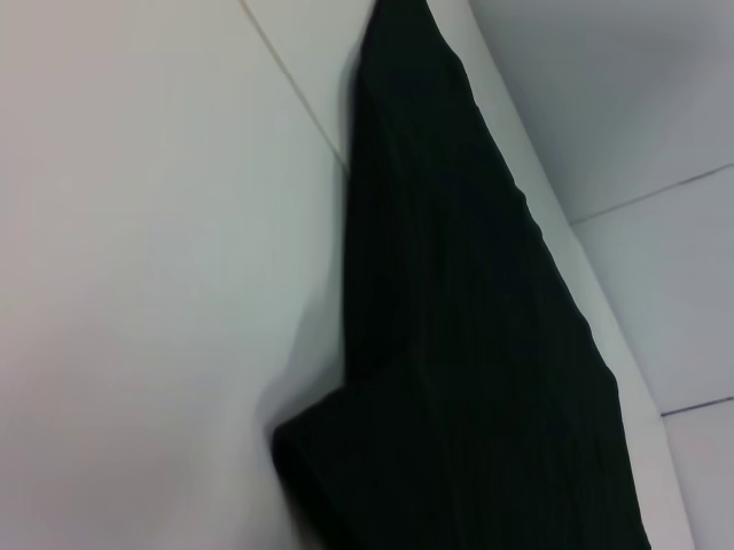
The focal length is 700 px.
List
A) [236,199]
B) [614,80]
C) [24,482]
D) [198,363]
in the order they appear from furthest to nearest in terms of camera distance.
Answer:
1. [614,80]
2. [236,199]
3. [198,363]
4. [24,482]

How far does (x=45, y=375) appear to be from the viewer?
14.1 centimetres

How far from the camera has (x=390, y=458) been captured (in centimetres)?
25.0

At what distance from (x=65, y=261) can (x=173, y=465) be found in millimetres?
53

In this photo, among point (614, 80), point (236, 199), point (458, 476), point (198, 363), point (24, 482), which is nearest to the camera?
point (24, 482)

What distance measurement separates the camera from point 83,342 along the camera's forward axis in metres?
0.153

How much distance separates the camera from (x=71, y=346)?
15.0 cm

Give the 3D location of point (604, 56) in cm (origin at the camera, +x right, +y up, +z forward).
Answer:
(30.3, 27.6, 87.1)

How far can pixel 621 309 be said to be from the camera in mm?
1053

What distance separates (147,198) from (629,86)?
0.835m

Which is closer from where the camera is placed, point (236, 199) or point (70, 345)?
point (70, 345)

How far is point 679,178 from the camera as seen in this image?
0.943m

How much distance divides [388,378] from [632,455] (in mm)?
570

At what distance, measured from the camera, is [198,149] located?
0.218 m

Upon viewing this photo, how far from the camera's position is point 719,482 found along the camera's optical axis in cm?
99.8

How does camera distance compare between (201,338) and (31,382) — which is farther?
(201,338)

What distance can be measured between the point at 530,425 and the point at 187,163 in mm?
300

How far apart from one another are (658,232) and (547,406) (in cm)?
59.7

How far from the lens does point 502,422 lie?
38.9 cm

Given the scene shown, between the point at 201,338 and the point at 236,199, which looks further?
the point at 236,199

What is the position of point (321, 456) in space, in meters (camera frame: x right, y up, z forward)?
(-0.011, -0.054, 0.211)

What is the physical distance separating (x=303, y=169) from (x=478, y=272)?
198 millimetres

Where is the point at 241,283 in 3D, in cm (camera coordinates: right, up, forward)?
(-3.6, -0.1, 21.4)
